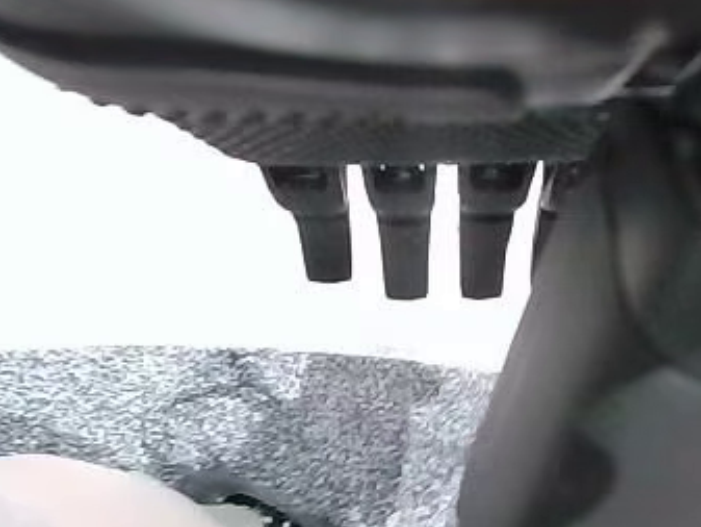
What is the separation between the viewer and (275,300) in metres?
0.521

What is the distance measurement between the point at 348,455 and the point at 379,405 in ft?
0.149

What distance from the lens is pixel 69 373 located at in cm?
49.7

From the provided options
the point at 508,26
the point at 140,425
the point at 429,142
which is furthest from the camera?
the point at 140,425

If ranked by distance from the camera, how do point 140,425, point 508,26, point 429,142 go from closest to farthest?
point 508,26 → point 429,142 → point 140,425

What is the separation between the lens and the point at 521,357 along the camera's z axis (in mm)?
62

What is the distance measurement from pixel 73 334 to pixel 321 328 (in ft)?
0.591

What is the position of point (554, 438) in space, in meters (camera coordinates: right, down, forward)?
(0.019, 0.016, 0.055)

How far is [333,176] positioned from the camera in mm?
152

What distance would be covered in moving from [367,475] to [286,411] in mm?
80

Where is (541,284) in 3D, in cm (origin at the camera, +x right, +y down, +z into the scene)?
(1.9, 0.2, 6.0)

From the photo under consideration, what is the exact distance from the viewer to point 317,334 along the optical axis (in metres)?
0.513

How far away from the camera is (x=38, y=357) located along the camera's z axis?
50.0cm

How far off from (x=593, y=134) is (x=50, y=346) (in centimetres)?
50.0

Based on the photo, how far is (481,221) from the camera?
0.542ft

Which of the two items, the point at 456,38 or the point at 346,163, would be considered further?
the point at 346,163

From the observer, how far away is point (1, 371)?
49.5 centimetres

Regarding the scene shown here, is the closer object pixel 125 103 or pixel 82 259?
pixel 125 103

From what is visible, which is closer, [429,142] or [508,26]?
[508,26]

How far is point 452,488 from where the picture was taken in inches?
18.61

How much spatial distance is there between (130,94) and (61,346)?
1.599 ft

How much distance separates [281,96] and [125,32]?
13mm

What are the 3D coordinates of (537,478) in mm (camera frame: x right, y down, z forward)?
(18, 21, 58)
